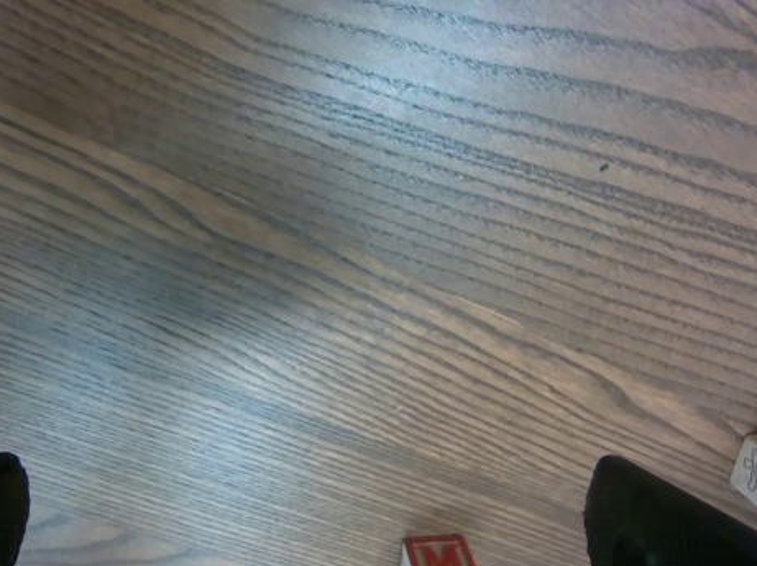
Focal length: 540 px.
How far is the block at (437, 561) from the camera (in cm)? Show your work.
Real span: about 3.4 cm
Edges: (401, 561), (473, 561)
Span in pixels = 473 - 401 = 72 px
Depth = focal length * real span / span in pixels = 540 * 3.4 / 72 = 25.5 cm
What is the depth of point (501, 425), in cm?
23.4
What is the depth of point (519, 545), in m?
0.267
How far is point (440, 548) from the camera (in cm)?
25.5
